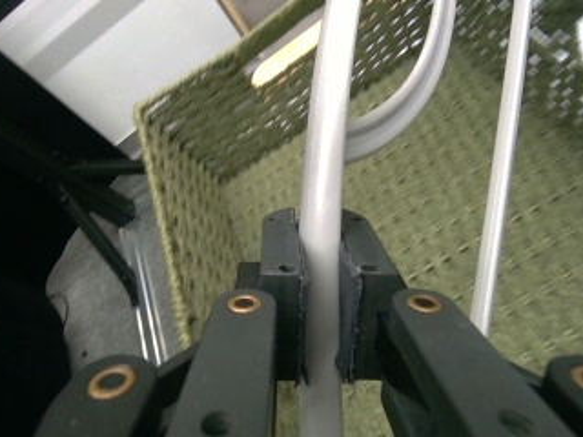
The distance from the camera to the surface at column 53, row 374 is 105.4 centimeters.
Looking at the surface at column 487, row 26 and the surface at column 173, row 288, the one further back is the surface at column 487, row 26.
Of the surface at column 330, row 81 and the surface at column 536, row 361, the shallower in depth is the surface at column 330, row 81.
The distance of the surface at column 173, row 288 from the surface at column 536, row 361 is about 20.7 centimeters.
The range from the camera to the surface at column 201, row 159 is 36.3 centimeters.
